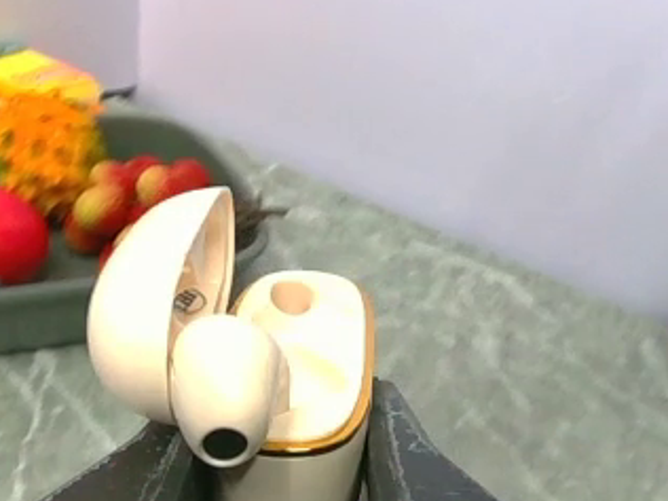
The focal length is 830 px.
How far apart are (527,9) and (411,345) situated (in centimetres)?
31.1

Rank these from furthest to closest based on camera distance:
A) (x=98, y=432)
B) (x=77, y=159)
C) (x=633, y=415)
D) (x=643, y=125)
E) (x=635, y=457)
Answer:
(x=643, y=125)
(x=77, y=159)
(x=633, y=415)
(x=635, y=457)
(x=98, y=432)

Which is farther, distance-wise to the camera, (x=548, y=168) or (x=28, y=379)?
(x=548, y=168)

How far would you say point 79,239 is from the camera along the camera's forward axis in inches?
25.02

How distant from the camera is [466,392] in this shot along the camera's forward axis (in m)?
0.598

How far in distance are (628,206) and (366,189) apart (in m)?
0.265

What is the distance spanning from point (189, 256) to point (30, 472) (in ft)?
1.336

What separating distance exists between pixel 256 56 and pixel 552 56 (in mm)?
313

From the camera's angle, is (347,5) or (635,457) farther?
(347,5)

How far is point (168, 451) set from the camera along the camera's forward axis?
0.341 ft

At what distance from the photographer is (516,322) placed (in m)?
0.685

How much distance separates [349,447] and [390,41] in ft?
2.375

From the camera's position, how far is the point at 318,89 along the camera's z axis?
2.810 feet

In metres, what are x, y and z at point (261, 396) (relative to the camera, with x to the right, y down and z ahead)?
(-0.009, 0.018, 0.100)

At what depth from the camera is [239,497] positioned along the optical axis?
109mm

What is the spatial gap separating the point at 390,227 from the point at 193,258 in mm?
673

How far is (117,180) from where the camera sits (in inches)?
24.78

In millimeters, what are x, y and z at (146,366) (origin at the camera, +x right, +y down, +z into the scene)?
(-23, 14, 101)

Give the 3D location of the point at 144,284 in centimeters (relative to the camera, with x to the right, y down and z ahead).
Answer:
(-2.4, 0.4, 10.7)

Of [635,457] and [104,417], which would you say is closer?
[104,417]

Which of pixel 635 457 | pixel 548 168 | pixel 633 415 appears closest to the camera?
pixel 635 457

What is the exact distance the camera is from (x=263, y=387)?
0.101 metres

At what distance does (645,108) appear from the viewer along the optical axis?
0.702 meters
